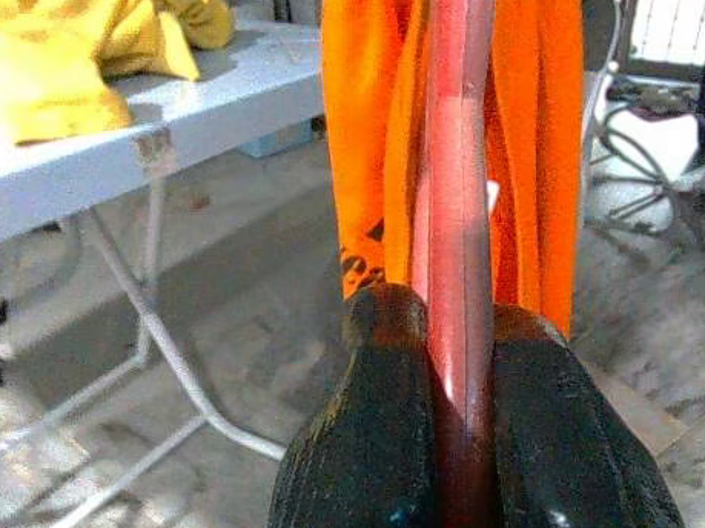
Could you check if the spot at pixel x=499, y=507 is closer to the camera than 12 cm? Yes.
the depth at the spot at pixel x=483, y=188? The depth is 9 cm.
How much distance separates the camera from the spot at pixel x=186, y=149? About 51 cm.
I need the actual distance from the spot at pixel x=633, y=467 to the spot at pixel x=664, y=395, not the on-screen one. I'd say 130 cm.
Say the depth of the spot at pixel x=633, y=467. Close to 6 cm.
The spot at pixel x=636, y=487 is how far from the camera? 6 cm or so.
